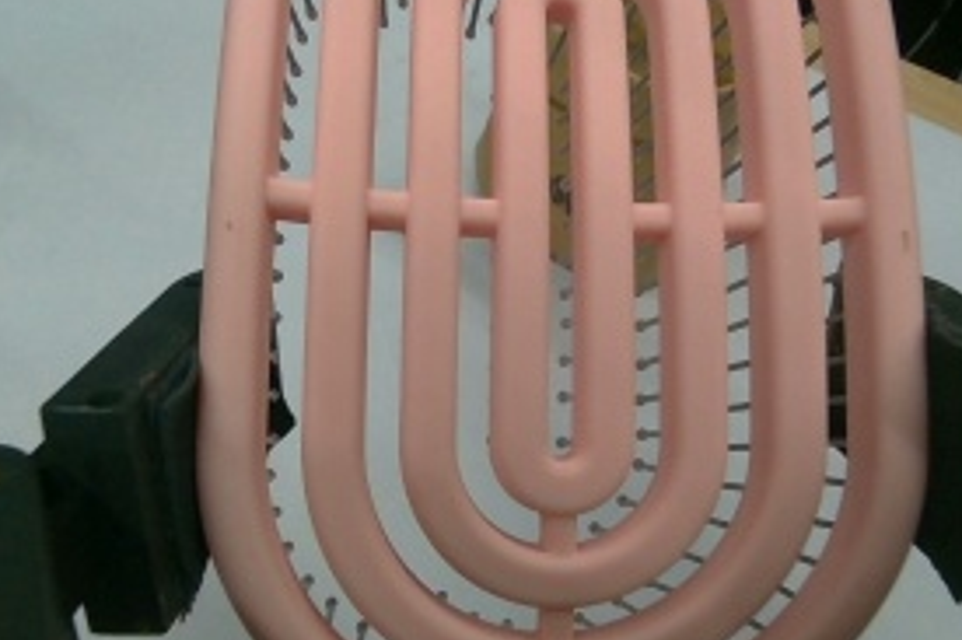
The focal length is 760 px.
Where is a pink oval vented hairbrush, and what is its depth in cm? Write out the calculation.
Pixel: (575, 571)
Endpoints: (208, 285), (918, 285)
Size in the image = 918 - 208 = 710 px
Real size ≈ 7.0 cm
Depth = focal length · real size / size in the image = 760 · 7.0 / 710 = 7.5 cm
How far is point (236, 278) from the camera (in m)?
0.076
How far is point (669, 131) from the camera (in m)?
0.077
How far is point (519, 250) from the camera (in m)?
0.074
